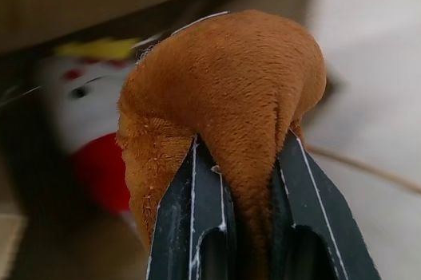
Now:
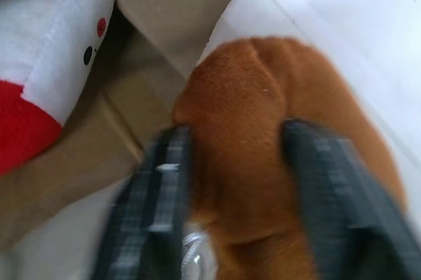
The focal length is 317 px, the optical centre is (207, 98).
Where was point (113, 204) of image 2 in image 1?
on the gripper
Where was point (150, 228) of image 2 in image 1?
on the gripper
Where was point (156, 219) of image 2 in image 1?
on the gripper
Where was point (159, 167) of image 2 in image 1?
on the gripper
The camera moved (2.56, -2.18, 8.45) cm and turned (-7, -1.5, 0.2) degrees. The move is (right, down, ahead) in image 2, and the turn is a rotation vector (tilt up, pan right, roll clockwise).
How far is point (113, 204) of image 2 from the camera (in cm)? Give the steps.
In image 1: it moves with the camera, so can't triangulate
Estimated depth: about 6.6 cm
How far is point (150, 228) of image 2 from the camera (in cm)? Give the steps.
In image 1: it moves with the camera, so can't triangulate
Estimated depth: about 6.0 cm
